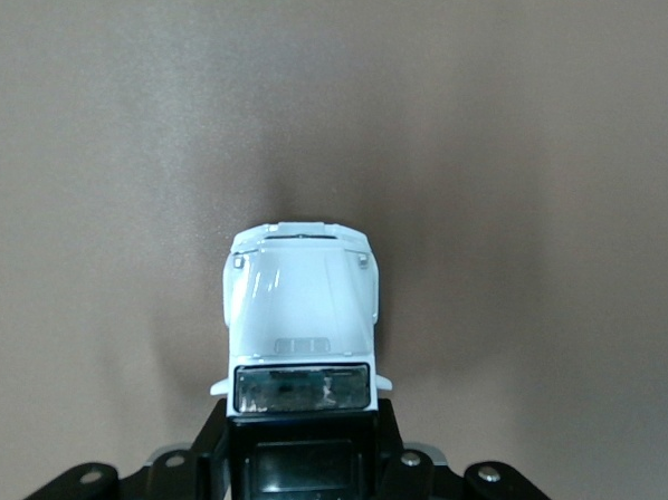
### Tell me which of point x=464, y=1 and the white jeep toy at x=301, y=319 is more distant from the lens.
I think point x=464, y=1.

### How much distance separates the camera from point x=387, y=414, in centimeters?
Its depth is about 14.3 centimeters.

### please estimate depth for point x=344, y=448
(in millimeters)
The depth is 119 millimeters.

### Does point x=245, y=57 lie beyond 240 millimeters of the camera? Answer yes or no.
no

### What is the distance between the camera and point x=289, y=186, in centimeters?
Somewhere near 15.7 centimeters.

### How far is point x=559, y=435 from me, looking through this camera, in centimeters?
18.1 centimeters or so.

